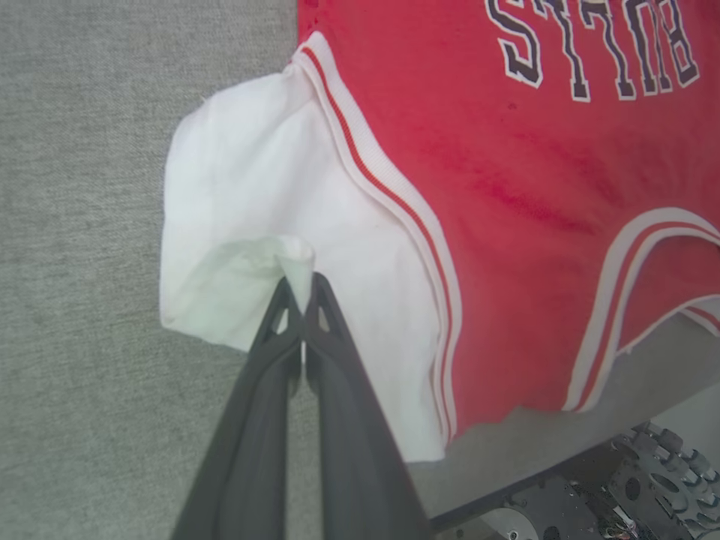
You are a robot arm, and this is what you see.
In this photo, of the surface at 72,474 and the surface at 589,96, the more distant one is the surface at 589,96.
Of the surface at 572,382 and the surface at 24,417, the more remote from the camera is the surface at 572,382.
The distance from the camera to the surface at 251,112 is 12.7cm.
The range from the camera to the surface at 358,124 is 14.4cm.
From the surface at 72,474 to the surface at 358,124 it is 16.1cm.
The image puts the surface at 22,292 at a depth of 10.5cm.
Measured point to point, the surface at 572,382 and the surface at 589,96 are 14.0cm apart.
